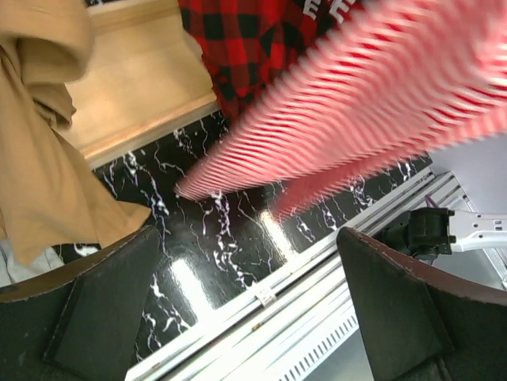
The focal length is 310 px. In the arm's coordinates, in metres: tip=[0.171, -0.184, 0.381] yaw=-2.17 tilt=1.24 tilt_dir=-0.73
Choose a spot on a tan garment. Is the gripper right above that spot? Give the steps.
Tan garment: pixel (66, 213)
Going straight down, the gripper lands at: (165, 281)
Gap right in the image ≈ -0.133 m
Gap up in the image ≈ 0.064 m
Image right, in the arm's axes = (cos(yaw), sin(yaw)) = (cos(-2.17), sin(-2.17)) = (-0.564, -0.826)
Image up, in the arm's axes = (-sin(yaw), cos(yaw)) = (0.826, -0.564)
Move = gap right × image right + gap up × image up = -0.133 × (-0.564, -0.826) + 0.064 × (0.826, -0.564) = (0.128, 0.074) m
New position = tip + move = (0.171, -0.184) + (0.128, 0.074) = (0.299, -0.110) m
Length of the move = √(0.128² + 0.074²) = 0.148 m
Lined up (within 0.02 m)? 0.148 ≥ 0.02, so no
